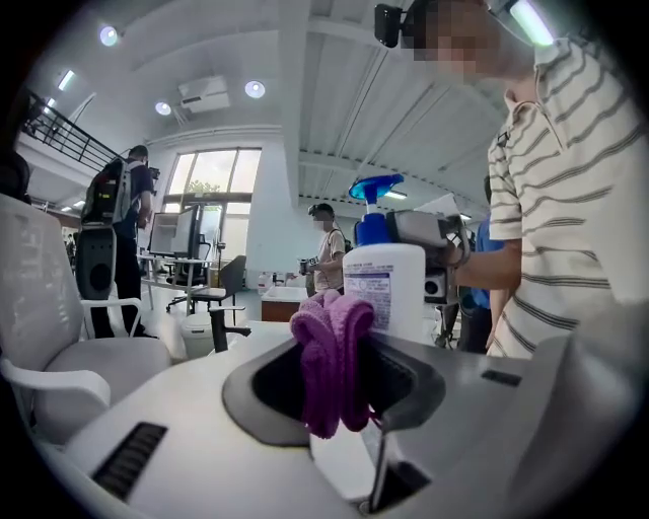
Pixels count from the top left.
### In this picture, how far from the camera is the folded purple cloth? (Use 'NOT_FOUND' if it's out of view.)
about 73 mm

